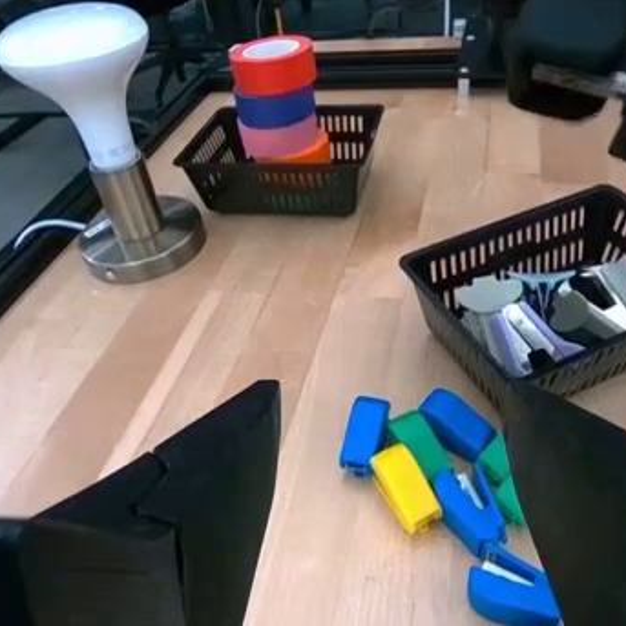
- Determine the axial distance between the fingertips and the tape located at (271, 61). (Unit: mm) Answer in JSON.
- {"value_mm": 366}
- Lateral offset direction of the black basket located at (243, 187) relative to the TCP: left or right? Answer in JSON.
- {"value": "left"}
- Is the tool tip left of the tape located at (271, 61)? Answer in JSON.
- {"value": false}
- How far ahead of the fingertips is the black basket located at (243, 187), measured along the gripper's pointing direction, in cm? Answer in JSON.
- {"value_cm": 39.1}
